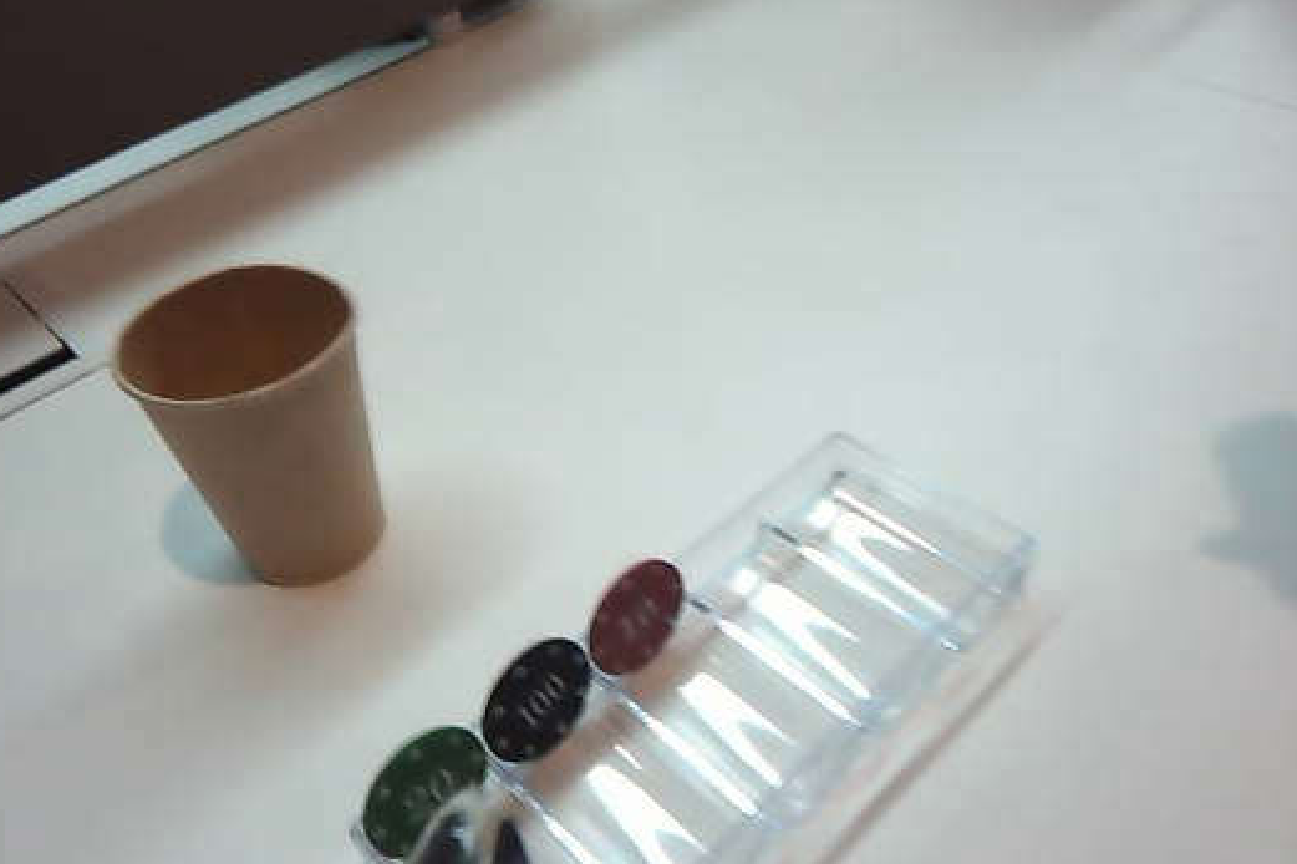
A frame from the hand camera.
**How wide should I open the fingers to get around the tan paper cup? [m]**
about 0.066 m

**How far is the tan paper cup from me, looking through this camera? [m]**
about 0.337 m

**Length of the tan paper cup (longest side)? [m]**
about 0.109 m

